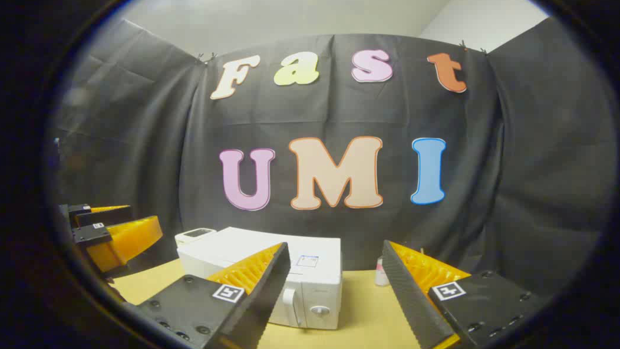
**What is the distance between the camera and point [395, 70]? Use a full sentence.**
The camera's distance to point [395, 70] comes out to 63 cm.

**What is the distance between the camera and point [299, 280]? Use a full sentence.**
The camera's distance to point [299, 280] comes out to 33 cm.

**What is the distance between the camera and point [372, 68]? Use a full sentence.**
The camera's distance to point [372, 68] comes out to 65 cm.

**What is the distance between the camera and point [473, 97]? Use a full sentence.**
The camera's distance to point [473, 97] comes out to 53 cm.

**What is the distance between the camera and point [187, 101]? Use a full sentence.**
The camera's distance to point [187, 101] comes out to 83 cm.

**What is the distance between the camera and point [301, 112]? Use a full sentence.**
The camera's distance to point [301, 112] comes out to 72 cm.

